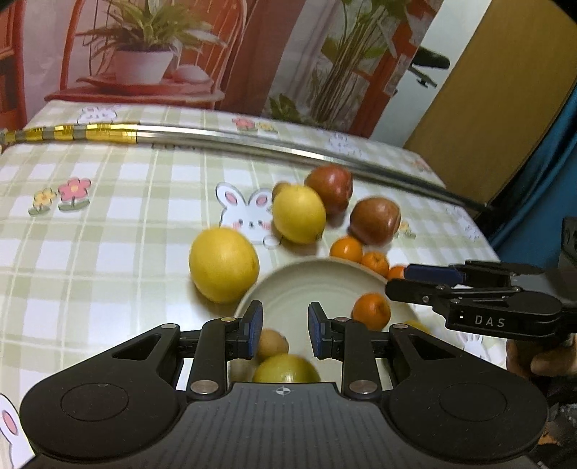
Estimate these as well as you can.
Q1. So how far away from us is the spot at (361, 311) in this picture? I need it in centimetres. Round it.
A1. 22

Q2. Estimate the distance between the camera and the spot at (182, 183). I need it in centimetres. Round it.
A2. 28

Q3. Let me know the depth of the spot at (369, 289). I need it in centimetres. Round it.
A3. 26

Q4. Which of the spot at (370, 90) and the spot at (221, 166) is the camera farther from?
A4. spot at (370, 90)

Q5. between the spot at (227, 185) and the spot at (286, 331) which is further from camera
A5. spot at (227, 185)

